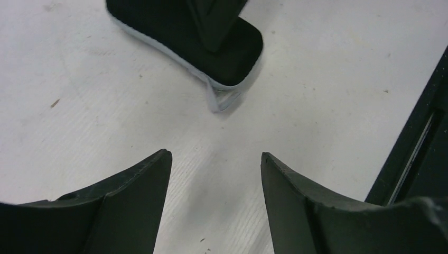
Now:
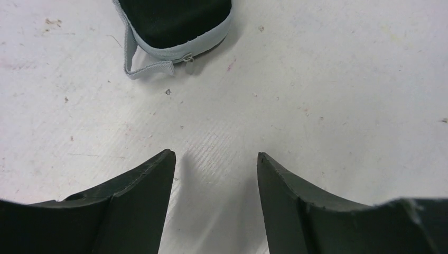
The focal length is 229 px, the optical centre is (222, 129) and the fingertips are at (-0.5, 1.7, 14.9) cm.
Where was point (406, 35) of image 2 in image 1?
[365, 36]
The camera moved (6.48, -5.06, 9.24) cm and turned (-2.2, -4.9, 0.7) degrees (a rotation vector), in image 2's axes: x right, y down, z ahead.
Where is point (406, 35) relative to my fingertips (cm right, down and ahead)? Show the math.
Match in image 1: (365, 36)
Lens distortion: too large to triangulate
Depth by eye: about 18.4 cm
Right of the camera: about 15.0 cm
Down from the camera: about -7.7 cm
Offset = (right, down, depth) - fingertips = (15.0, -7.7, 18.4) - (-0.5, 1.7, 14.9) = (15.5, -9.4, 3.5) cm
Between the fingers? no
